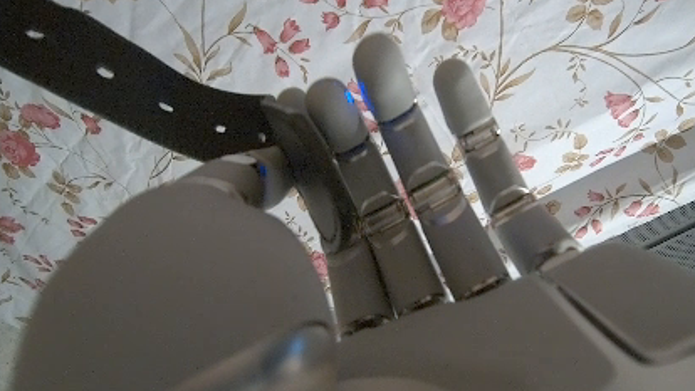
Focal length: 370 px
> Let me know the depth of pixel (32, 172). No need to be exact.
0.55 m
> Pixel (417, 54) — depth? No need to be exact.
0.42 m
> From the camera's point of view, is pixel (31, 203) more than 0.9 m away? Reply YES or NO.
NO
> How much farther off is pixel (29, 229) than pixel (658, 182)? No need to be exact.
0.15 m
